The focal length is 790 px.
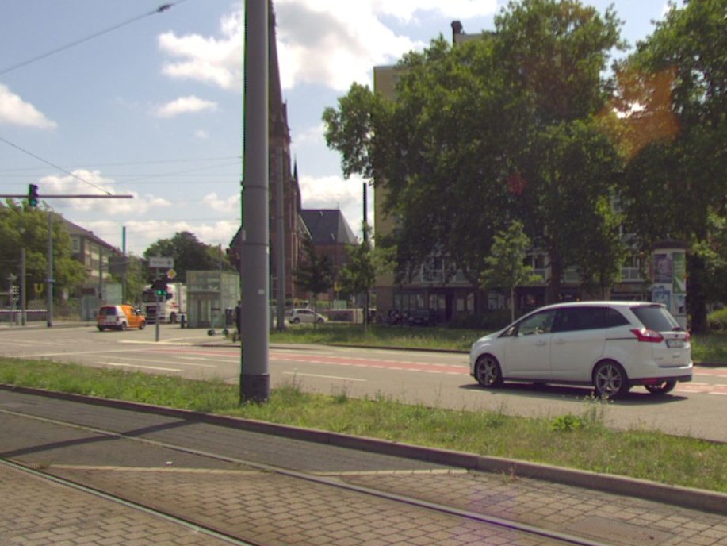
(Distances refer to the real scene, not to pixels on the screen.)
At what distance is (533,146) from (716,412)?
35.1 m

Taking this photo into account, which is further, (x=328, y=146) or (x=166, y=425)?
(x=328, y=146)

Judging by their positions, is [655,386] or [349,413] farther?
[655,386]

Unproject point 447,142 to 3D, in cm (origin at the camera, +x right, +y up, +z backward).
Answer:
(536, 793, -4945)

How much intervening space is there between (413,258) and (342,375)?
40.3 meters

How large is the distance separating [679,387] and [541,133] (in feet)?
108

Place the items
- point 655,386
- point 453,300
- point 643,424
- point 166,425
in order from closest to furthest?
point 643,424
point 166,425
point 655,386
point 453,300

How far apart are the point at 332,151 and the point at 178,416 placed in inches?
1755

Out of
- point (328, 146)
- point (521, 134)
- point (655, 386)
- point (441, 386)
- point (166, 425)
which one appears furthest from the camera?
point (328, 146)

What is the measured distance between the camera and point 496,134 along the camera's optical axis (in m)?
41.4

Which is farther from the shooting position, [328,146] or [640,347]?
[328,146]

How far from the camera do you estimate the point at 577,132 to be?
38.0m

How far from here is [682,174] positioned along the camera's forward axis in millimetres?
35026

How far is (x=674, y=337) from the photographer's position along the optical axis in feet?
39.3

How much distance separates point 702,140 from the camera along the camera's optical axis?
3344cm

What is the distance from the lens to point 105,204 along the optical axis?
111 ft

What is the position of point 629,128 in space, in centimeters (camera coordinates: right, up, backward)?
(1480, 783, -4248)

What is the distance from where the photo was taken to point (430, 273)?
228ft

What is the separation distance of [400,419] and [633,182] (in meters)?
31.9

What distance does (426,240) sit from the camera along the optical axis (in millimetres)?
55052

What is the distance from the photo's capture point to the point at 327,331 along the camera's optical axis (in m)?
47.3

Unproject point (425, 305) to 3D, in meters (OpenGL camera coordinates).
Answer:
(5.70, -2.81, -70.73)

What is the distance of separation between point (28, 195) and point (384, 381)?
19512 millimetres
